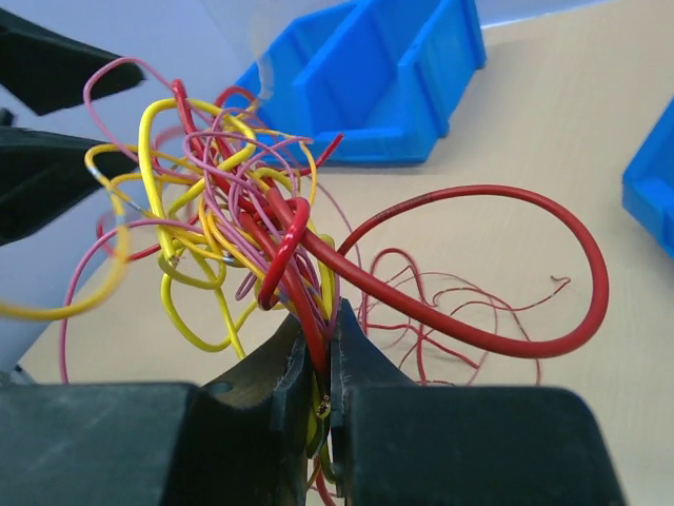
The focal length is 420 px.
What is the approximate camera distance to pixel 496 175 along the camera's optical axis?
41.0cm

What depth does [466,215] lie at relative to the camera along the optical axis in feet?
1.302

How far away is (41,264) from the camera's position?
2.184 ft

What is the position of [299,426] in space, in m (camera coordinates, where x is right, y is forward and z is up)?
(-0.007, 0.074, -0.031)

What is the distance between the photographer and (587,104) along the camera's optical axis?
41.5cm

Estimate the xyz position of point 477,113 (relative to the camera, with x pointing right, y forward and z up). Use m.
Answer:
(0.163, 0.486, 0.167)

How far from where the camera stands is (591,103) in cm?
41.3

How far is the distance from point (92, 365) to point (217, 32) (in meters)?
0.694

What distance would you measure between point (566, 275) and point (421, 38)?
0.271 m

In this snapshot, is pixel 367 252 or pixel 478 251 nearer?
pixel 478 251

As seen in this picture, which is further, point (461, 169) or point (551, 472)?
point (461, 169)

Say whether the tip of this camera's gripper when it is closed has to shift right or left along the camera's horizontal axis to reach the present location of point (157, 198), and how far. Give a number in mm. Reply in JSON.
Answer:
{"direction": "left", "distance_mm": 49}

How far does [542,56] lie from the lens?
49.7 centimetres

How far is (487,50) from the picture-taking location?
56.3 cm

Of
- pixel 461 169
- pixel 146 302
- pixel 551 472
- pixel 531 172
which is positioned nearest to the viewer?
pixel 551 472

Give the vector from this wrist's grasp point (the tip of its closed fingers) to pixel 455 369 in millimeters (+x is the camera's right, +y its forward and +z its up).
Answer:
(91, 158, -65)

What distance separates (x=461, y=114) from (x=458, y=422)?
52.0 centimetres

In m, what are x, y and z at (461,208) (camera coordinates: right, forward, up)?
(0.119, 0.405, 0.046)

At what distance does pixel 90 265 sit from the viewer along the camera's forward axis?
2.352 ft

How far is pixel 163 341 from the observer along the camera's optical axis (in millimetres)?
485

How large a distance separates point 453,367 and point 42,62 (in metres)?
0.325

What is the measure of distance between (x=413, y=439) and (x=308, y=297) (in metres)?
0.079

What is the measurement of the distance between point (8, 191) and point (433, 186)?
0.359 m

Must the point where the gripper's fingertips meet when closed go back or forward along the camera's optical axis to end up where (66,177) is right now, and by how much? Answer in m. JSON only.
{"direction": "forward", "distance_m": 0.056}

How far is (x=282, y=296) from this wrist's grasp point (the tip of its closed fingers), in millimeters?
44

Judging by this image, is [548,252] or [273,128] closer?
[548,252]

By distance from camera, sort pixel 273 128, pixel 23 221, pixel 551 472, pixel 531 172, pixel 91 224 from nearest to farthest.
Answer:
pixel 551 472
pixel 23 221
pixel 531 172
pixel 273 128
pixel 91 224
